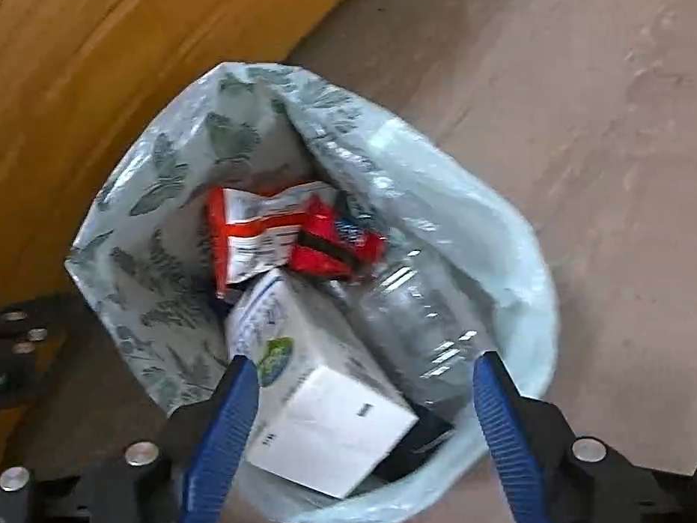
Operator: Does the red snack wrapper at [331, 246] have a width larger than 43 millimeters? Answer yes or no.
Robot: yes
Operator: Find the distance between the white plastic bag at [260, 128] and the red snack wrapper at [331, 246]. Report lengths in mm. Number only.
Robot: 122
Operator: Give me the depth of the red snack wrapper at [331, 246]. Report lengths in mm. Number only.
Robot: 385
